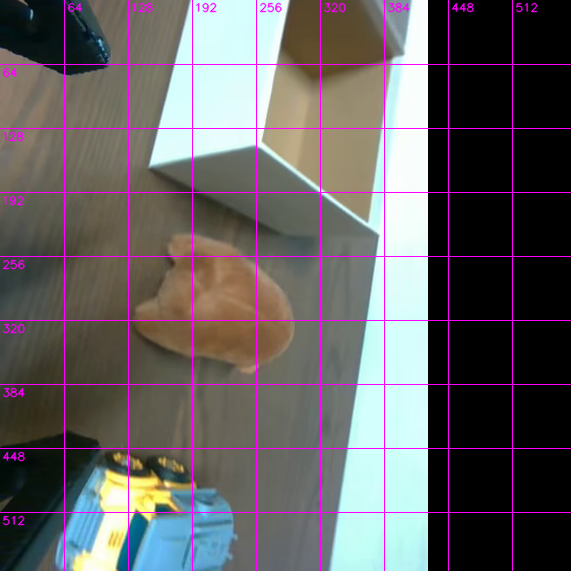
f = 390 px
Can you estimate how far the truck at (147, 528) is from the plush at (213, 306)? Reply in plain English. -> Looks like 132 mm.
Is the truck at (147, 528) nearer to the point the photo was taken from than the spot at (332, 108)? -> yes
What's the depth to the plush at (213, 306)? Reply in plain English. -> It's roughly 244 mm from the lens.
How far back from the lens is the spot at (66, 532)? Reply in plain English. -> Maybe 249 mm.
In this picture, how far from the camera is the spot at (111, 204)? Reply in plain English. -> I'd say 260 mm.
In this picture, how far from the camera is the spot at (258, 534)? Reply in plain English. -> Maybe 429 mm.
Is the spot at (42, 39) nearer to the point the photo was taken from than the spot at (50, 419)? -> yes
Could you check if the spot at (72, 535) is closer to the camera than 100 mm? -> no
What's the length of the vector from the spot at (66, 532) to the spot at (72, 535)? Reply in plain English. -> Somewhere around 8 mm.
